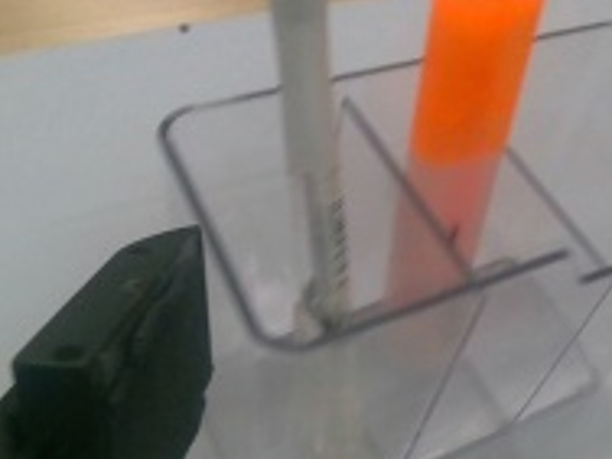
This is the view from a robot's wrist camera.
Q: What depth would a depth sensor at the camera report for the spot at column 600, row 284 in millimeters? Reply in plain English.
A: From the lens, the spot at column 600, row 284 is about 147 mm away.
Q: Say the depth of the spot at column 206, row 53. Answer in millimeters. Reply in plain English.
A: Seen from the camera, the spot at column 206, row 53 lies at a depth of 325 mm.
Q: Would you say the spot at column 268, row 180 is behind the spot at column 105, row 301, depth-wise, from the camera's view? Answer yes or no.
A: yes
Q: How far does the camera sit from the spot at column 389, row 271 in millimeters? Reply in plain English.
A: The spot at column 389, row 271 sits 159 mm from the camera.
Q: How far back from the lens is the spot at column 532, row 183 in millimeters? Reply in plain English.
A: The spot at column 532, row 183 appears at a camera distance of 175 mm.
